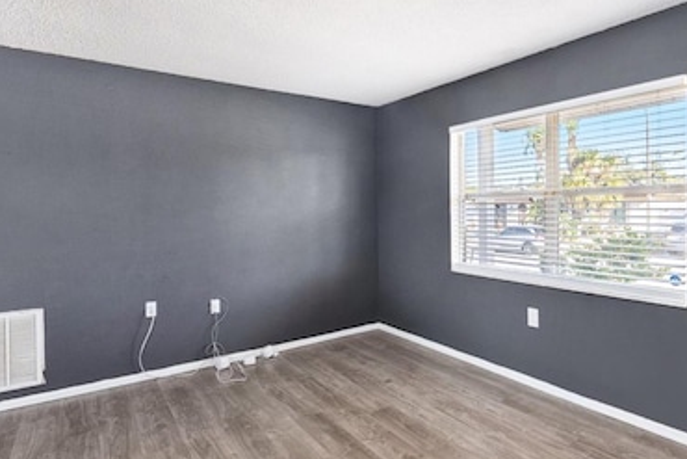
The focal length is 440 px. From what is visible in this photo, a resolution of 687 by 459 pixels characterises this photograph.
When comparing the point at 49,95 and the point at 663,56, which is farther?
the point at 49,95

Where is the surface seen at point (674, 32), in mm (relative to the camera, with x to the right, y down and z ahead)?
(1858, -1100, 2170)

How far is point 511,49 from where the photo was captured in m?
2.92

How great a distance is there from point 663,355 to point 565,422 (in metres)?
0.69

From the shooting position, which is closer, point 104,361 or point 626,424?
point 626,424

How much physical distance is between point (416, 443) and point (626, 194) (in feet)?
6.33

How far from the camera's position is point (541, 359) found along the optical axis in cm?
298

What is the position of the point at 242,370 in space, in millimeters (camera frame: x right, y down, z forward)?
(-764, 1137, 3778)

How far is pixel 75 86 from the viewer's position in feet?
11.4

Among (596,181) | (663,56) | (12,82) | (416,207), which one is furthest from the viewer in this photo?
(416,207)

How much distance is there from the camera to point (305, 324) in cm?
439

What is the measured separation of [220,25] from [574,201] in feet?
8.30

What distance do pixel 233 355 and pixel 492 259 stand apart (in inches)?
93.3

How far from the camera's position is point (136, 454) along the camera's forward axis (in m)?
2.60

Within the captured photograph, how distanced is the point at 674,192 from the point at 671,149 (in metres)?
0.25

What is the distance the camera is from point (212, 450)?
8.44ft

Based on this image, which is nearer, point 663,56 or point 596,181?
point 663,56

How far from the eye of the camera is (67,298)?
348cm

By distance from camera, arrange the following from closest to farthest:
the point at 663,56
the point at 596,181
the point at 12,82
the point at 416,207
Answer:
the point at 663,56, the point at 596,181, the point at 12,82, the point at 416,207

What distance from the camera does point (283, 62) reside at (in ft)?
11.1

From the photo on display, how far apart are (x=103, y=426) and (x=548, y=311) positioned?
294cm

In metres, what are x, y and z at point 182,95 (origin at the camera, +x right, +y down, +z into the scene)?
(-1.26, -1.10, 3.83)

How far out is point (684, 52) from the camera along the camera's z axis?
213cm
